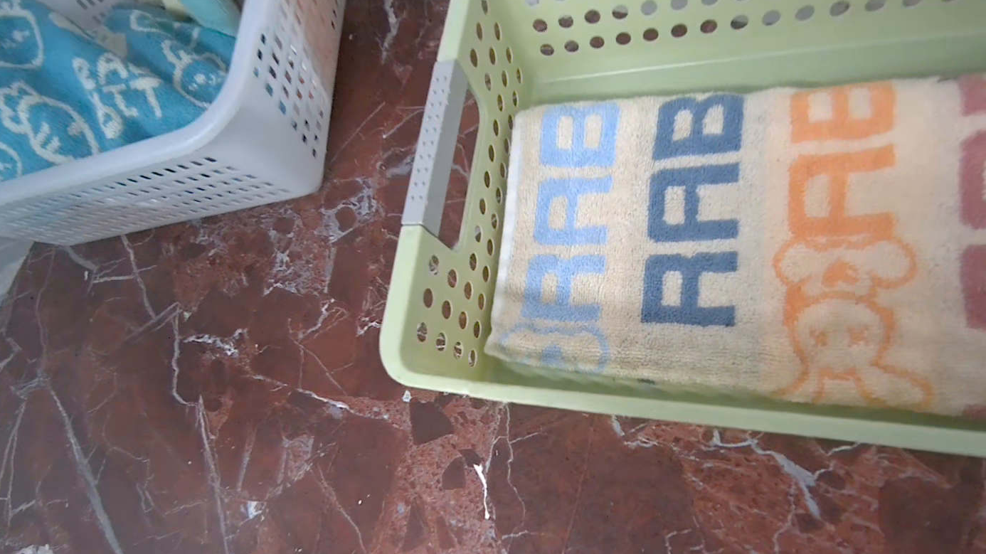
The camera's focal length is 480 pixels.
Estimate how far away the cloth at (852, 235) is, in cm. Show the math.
Physical size ~ 13.3 cm
Edge pixels: (849, 404), (855, 85)
Apparent size = sqrt((855 - 849)**2 + (404 - 85)**2) = 319 px
Depth = focal length * physical size / apparent size = 480 * 13.3 / 319 = 20.0 cm
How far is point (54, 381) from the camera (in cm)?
39.4
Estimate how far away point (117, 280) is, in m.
0.400
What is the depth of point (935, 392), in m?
0.187
